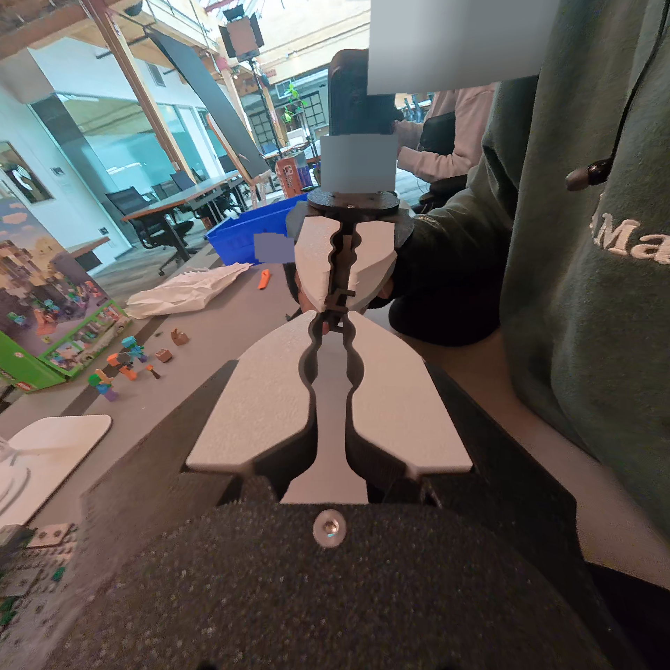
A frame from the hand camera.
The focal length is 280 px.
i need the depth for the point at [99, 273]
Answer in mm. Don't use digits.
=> four thousand six hundred eighty-eight millimetres
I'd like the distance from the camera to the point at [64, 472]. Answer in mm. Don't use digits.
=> three hundred five millimetres
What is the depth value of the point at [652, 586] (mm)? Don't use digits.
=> one hundred twenty-nine millimetres
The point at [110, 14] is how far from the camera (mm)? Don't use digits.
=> three thousand seven hundred fourteen millimetres
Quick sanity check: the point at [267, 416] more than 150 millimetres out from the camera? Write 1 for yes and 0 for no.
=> 0
